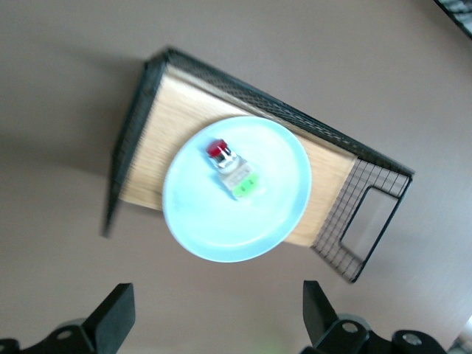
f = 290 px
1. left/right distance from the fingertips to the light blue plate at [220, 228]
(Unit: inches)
0.5 in left.
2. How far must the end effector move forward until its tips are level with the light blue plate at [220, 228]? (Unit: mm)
~199 mm.
